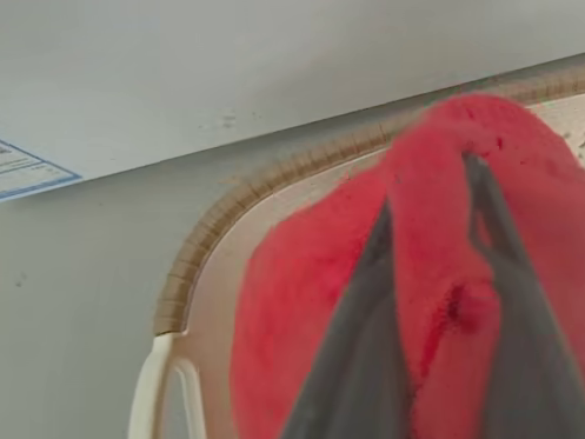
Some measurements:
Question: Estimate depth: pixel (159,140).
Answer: Pixel (159,140) lies at roughly 42.6 cm from the camera.

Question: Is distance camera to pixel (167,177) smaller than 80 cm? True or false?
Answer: true

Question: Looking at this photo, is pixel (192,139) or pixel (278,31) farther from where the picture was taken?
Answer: Comparing how far pixel (192,139) and pixel (278,31) are from the camera, the farther is pixel (192,139).

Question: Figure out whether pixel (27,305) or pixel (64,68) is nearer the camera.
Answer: Weighing pixel (64,68) against pixel (27,305) for camera distance, the nearer is pixel (64,68).

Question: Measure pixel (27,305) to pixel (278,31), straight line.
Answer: A straight line from pixel (27,305) to pixel (278,31) would be 28.1 cm long.

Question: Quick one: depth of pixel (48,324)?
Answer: The distance between the lens and pixel (48,324) is 46.4 cm.

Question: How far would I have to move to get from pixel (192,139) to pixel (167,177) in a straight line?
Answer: A straight line from pixel (192,139) to pixel (167,177) would be 4.8 cm long.

